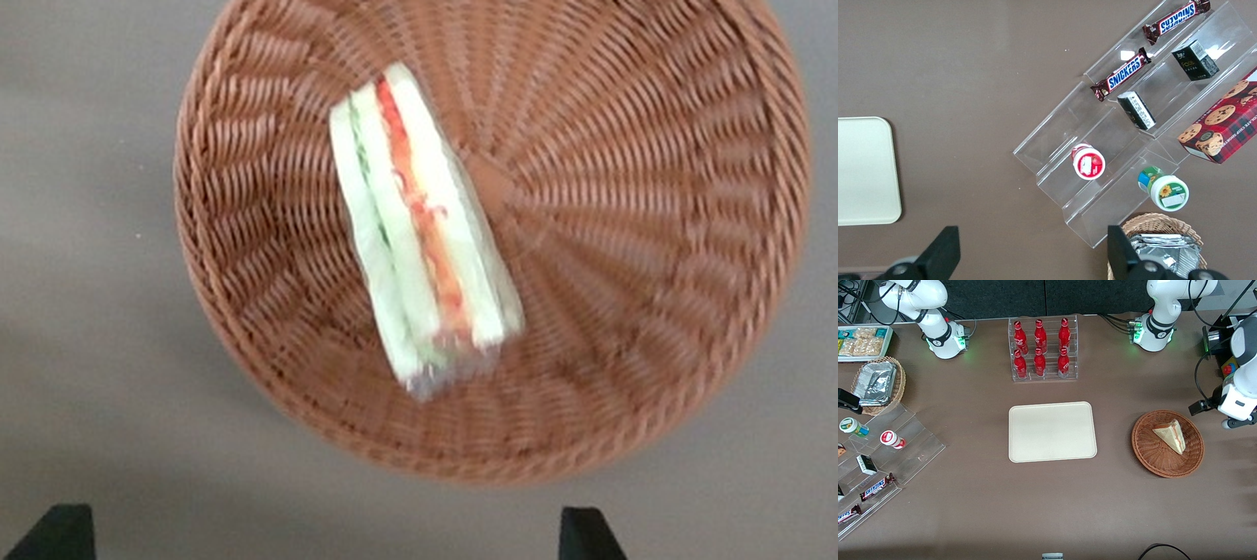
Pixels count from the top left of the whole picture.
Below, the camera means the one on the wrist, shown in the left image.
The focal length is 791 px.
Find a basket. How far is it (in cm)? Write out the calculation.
Pixel: (629, 70)
Edge pixels: (175, 172), (808, 172)
Size in the image = 808 - 175 = 633 px
Physical size: about 28.9 cm
Depth = focal length * physical size / size in the image = 791 * 28.9 / 633 = 36.1 cm
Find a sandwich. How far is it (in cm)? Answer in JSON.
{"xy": [420, 228], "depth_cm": 32.7}
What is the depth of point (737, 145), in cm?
36.9
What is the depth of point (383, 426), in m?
0.410
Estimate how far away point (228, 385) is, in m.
0.457
